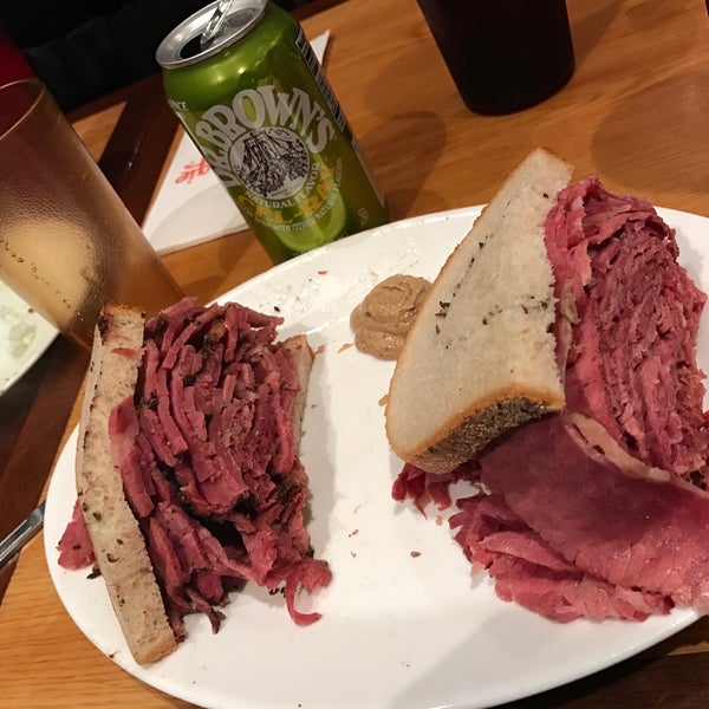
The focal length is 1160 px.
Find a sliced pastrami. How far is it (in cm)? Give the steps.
Position in the image: (629, 326)
Opposite edges: (586, 180), (671, 470)
Apparent size = √((671 - 586)² + (470 - 180)²) = 302 px
True size ≈ 9.7 cm
Depth = focal length · true size / apparent size = 1160 · 9.7 / 302 = 37.3 cm
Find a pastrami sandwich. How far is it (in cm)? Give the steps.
Position in the image: (190, 466)
Opposite edges: (166, 654), (201, 310)
Apparent size = √((201 - 166)² + (654 - 310)²) = 346 px
True size ≈ 12.4 cm
Depth = focal length · true size / apparent size = 1160 · 12.4 / 346 = 41.6 cm
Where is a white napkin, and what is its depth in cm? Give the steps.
Position in the image: (195, 195)
Opposite edges: (157, 252), (327, 30)
Apparent size = √((327 - 157)² + (252 - 30)²) = 280 px
True size ≈ 15.1 cm
Depth = focal length · true size / apparent size = 1160 · 15.1 / 280 = 62.6 cm
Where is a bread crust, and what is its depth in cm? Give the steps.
Position in the image: (111, 496)
Opposite edges: (104, 309), (140, 663)
Apparent size = √((140 - 104)² + (663 - 309)²) = 356 px
True size ≈ 12.4 cm
Depth = focal length · true size / apparent size = 1160 · 12.4 / 356 = 40.4 cm
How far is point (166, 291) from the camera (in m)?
0.562
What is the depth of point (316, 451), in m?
0.454
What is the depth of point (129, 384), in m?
0.432
